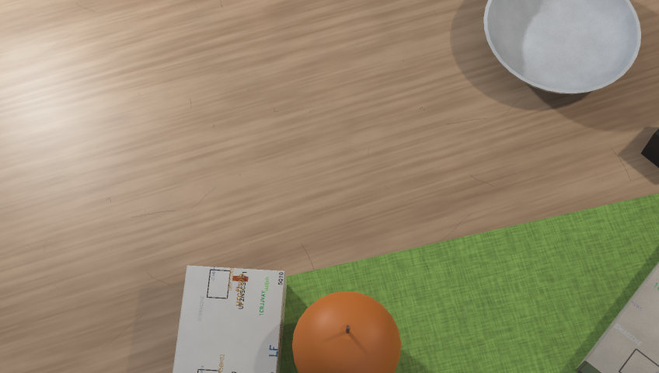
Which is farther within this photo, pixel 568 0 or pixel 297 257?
pixel 568 0

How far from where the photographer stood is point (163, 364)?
0.672 metres

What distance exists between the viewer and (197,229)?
2.354ft

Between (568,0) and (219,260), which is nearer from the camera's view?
(219,260)

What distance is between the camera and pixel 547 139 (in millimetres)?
753

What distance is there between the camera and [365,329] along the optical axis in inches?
24.06

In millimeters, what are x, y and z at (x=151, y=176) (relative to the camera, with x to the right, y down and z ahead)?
(-142, -8, 737)

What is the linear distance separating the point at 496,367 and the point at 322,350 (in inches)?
5.57

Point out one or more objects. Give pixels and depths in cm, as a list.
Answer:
- bowl (563,41): 79.0 cm

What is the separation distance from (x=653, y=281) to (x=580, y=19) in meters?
0.252

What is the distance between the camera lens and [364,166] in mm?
742

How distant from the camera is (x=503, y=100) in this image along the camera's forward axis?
769 mm

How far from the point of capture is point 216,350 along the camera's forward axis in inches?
25.37

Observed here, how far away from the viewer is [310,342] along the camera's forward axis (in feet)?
2.013

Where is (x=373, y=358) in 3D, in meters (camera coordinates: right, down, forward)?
(0.029, 0.113, 0.608)

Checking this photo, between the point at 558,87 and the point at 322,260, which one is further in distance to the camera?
the point at 558,87

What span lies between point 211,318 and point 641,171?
14.19 inches

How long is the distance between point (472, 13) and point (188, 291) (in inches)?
13.79
